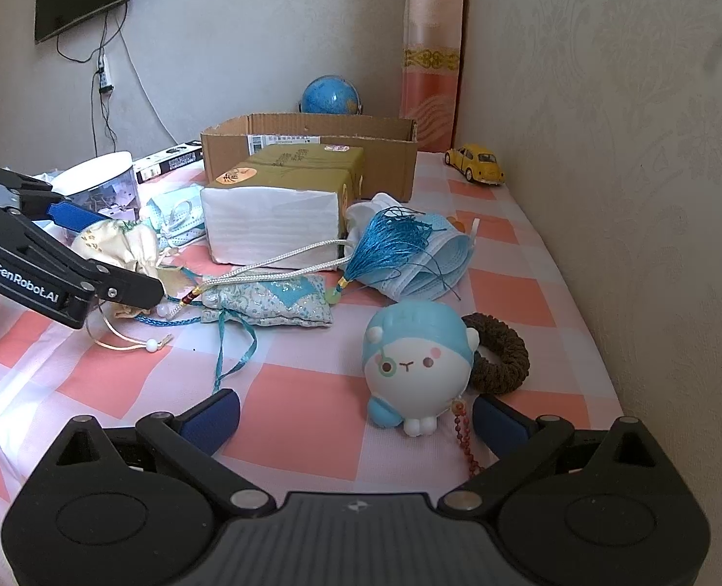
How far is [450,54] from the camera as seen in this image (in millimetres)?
769

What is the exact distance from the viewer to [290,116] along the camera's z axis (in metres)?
0.439

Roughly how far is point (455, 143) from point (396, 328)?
899mm

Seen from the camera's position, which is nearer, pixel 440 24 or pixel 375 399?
pixel 375 399

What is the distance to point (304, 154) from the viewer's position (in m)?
0.279

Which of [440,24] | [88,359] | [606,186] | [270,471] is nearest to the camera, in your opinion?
[270,471]

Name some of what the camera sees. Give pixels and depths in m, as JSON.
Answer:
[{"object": "wall", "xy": [636, 172], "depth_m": 0.171}, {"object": "blue tassel", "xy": [395, 241], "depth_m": 0.206}, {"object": "yellow toy car", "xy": [477, 165], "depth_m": 0.431}, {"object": "blue-and-white plush toy", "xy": [416, 361], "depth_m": 0.128}, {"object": "brocade sachet", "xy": [267, 304], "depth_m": 0.186}, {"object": "brown scrunchie", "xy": [506, 360], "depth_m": 0.165}]

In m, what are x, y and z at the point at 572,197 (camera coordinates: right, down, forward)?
(0.180, -0.083, 0.264)

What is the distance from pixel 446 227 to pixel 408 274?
0.201 feet

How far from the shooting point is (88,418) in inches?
2.80

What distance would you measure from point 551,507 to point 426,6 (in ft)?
3.275

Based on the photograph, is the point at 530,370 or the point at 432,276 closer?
the point at 530,370

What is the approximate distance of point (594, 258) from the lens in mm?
225

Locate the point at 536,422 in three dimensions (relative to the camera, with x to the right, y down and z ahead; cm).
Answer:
(5.0, 3.6, 8.9)

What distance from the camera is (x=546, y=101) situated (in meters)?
0.312

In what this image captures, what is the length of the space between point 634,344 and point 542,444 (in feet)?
0.496

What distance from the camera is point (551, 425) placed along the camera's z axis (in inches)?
3.17

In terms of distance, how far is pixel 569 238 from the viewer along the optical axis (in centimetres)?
26.6
